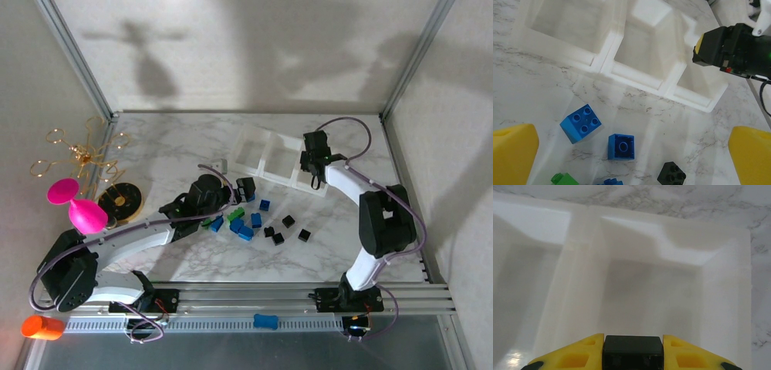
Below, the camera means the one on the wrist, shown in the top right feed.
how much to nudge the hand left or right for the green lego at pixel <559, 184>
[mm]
75 millimetres to the left or so.
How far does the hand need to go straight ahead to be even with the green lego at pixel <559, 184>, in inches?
About 1.7 inches along the axis.
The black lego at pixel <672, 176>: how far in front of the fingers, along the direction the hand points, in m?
Roughly 0.102 metres ahead of the tips.
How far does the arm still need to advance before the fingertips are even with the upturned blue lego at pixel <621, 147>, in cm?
Looks like 11.1 centimetres.
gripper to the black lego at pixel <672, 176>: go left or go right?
Right.
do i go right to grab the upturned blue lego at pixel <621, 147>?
No.
